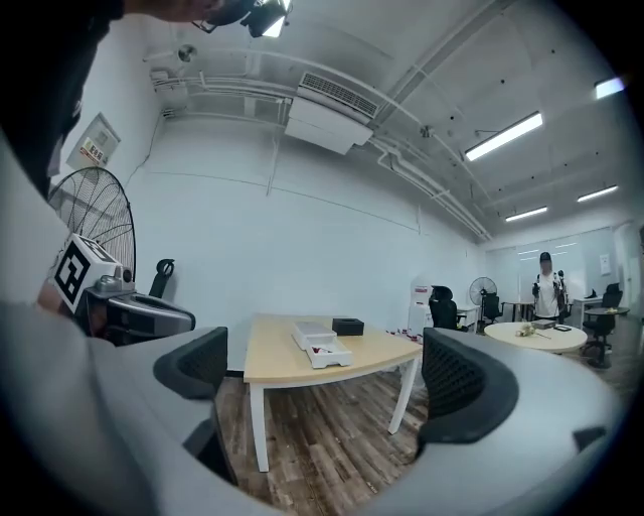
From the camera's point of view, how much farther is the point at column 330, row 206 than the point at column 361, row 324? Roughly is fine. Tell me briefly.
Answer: 0.8 metres, approximately.
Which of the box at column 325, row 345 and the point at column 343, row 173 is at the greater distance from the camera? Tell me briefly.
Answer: Looks like the point at column 343, row 173.
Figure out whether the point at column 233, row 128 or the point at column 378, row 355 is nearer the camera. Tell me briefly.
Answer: Closer: the point at column 378, row 355
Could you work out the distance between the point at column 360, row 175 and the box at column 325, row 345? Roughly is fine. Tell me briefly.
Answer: Roughly 2.2 metres in a straight line.
